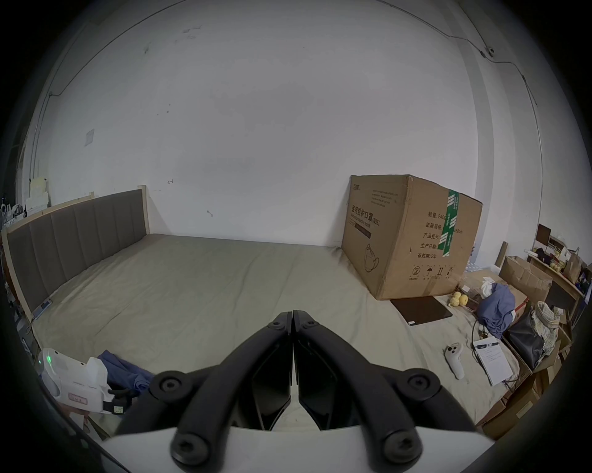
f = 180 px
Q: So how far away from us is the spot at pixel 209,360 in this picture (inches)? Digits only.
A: 12.9
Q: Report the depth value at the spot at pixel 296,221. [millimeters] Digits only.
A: 1154
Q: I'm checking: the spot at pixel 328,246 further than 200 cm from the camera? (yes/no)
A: no
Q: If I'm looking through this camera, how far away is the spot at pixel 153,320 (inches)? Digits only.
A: 15.2
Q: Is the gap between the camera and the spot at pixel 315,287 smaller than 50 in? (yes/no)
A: yes
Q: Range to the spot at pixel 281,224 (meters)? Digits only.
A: 1.153
